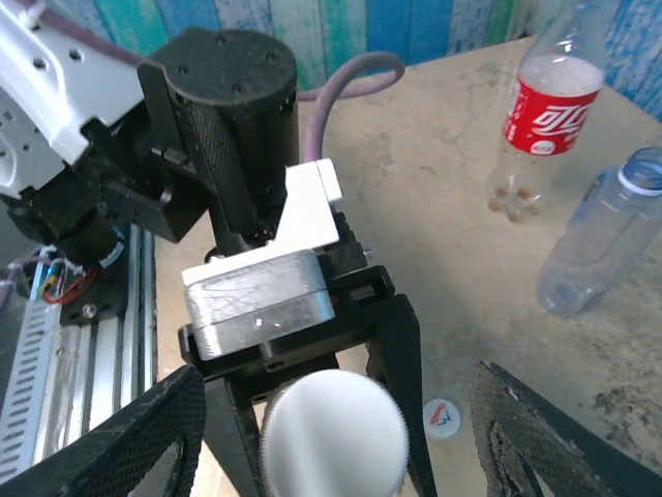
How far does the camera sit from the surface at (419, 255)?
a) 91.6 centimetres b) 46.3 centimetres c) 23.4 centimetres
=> b
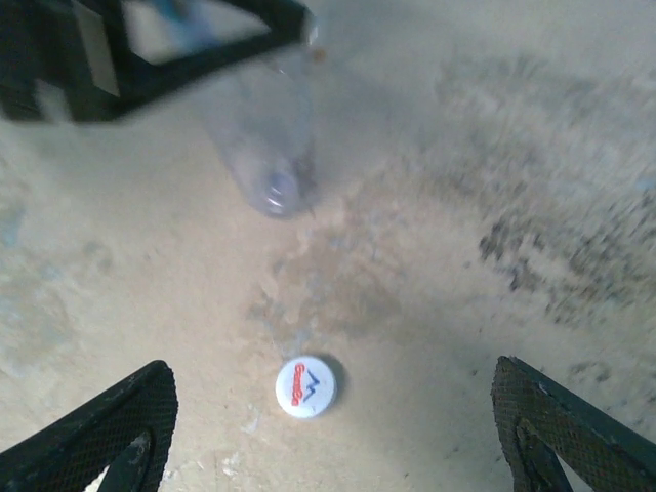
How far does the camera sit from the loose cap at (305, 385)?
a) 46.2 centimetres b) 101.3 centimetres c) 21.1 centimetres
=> c
